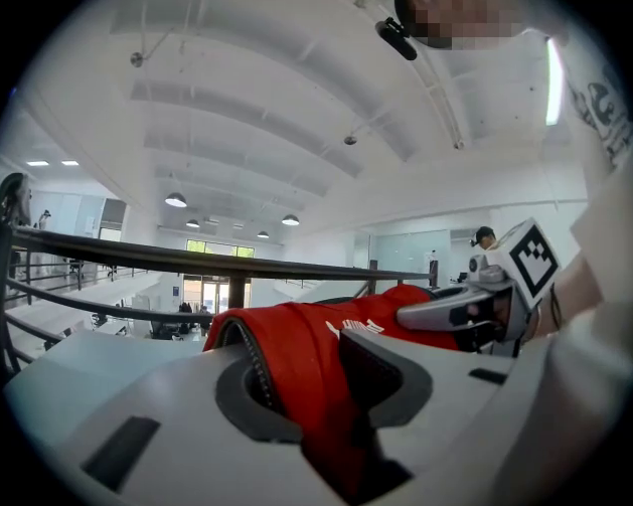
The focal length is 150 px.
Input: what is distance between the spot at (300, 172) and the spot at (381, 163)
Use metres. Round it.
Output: 2.29
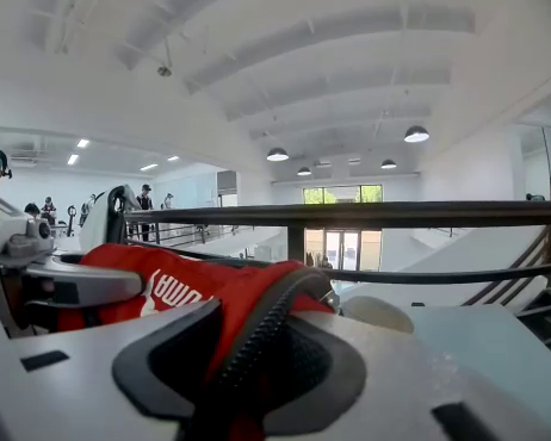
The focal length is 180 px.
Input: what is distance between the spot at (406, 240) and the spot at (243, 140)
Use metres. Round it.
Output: 7.25
